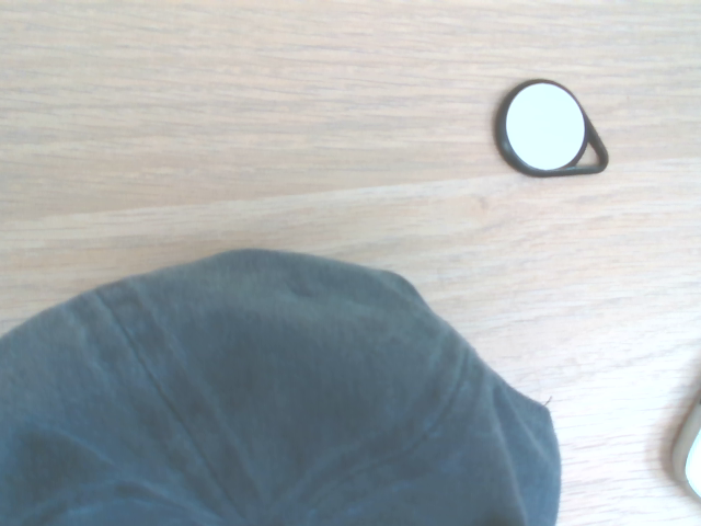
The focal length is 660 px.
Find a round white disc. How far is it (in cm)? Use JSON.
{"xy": [543, 115], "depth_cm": 23.3}
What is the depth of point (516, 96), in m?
0.232
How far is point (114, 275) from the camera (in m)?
0.203
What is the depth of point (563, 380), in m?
0.236
